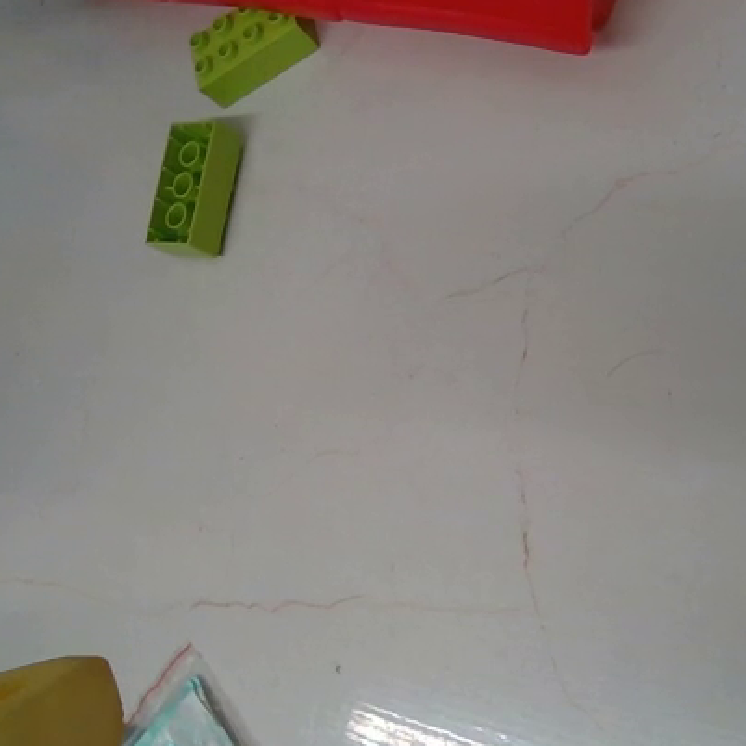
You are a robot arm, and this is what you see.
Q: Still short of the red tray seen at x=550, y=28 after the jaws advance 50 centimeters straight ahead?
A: no
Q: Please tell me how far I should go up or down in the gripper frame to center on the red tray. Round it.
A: up 9 centimeters
